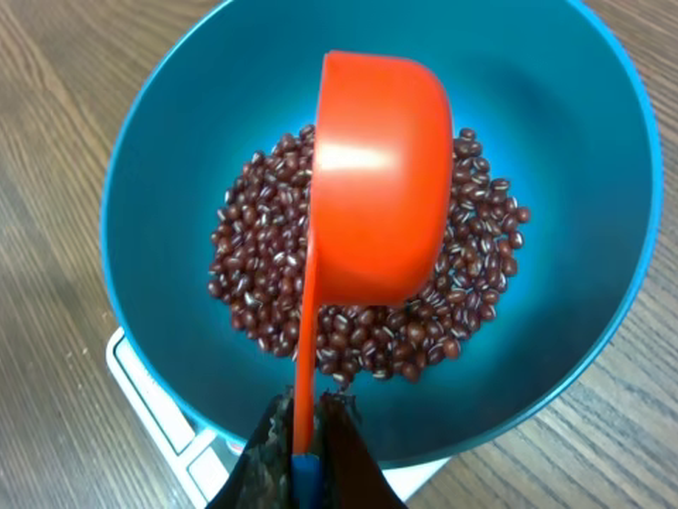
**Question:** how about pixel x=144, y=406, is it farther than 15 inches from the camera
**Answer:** No

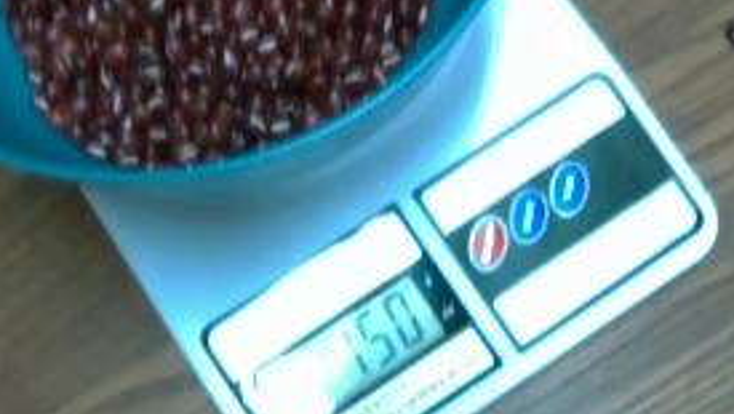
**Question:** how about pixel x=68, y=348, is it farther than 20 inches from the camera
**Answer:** No

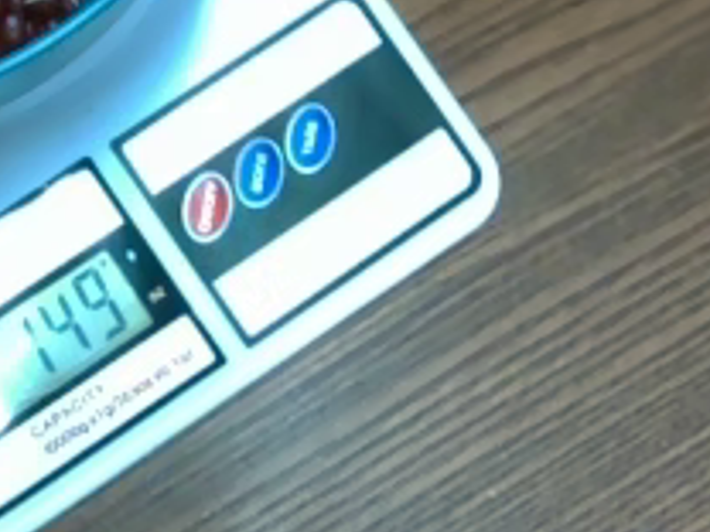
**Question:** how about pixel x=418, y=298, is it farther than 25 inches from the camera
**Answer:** No

